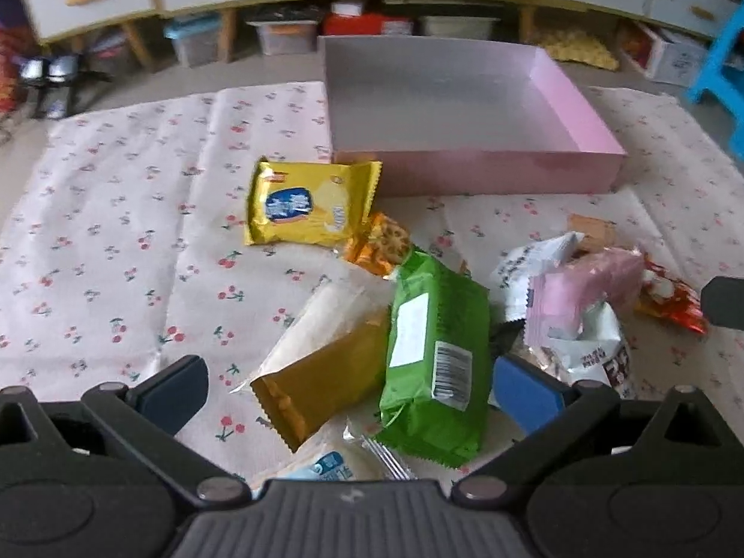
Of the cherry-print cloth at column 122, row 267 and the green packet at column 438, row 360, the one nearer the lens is the green packet.
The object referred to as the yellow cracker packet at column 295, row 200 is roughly 8.7 centimeters long.
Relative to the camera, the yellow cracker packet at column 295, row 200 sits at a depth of 29.9 centimeters.
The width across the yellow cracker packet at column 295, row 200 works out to 5.5 centimeters.
